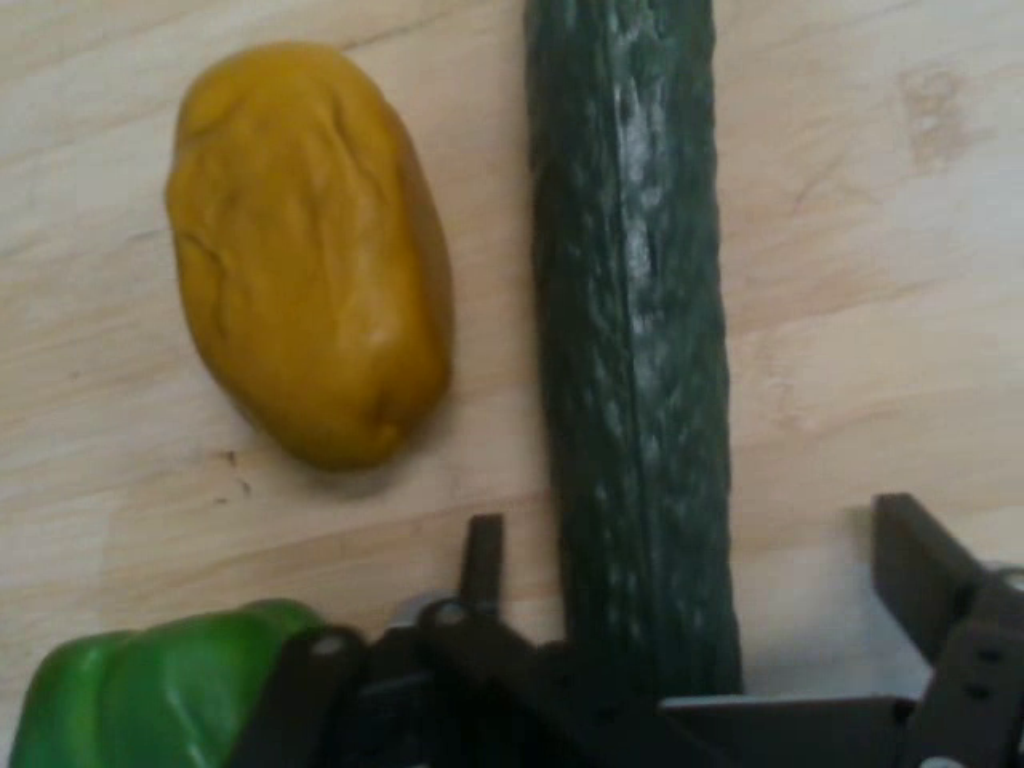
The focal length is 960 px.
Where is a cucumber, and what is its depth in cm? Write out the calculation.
Location: (620, 88)
Edge pixels: (541, 350), (723, 343)
Span in the image = sqrt((723 - 541)**2 + (350 - 343)**2) = 182 px
Real span ~ 3.7 cm
Distance = focal length * real span / span in the image = 960 * 3.7 / 182 = 19.5 cm
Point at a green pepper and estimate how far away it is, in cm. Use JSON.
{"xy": [157, 696], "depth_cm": 17.7}
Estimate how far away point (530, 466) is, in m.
0.23
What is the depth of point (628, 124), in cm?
18.9
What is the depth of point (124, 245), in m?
0.26
